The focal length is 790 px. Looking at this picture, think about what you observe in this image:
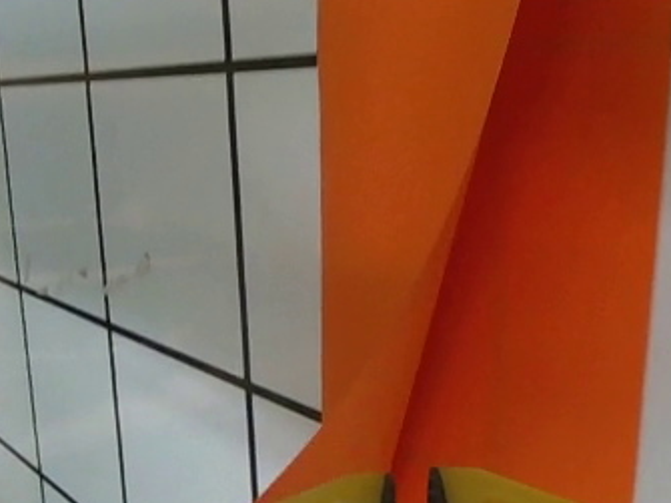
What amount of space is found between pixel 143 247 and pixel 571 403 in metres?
0.184

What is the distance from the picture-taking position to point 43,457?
0.420 m

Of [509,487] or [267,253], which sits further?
[267,253]

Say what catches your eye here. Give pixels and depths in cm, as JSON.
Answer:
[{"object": "paper", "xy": [557, 231], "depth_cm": 15.8}]

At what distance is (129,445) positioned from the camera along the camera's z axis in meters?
0.335

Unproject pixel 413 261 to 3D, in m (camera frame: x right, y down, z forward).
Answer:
(0.019, 0.002, 0.191)

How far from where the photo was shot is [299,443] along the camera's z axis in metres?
0.240

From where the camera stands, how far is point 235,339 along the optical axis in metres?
0.259

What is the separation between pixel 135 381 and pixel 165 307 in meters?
0.047

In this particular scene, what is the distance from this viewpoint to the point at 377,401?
0.681 ft

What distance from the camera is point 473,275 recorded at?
0.580 feet

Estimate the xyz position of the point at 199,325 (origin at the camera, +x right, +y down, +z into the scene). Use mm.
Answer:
(-46, 25, 276)

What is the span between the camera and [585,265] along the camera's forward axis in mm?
154

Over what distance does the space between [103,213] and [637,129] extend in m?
0.231

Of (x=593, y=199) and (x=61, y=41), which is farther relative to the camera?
(x=61, y=41)

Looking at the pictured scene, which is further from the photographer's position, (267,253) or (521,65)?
(267,253)

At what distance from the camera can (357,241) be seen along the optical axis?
205 mm

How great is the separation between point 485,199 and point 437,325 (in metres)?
0.035
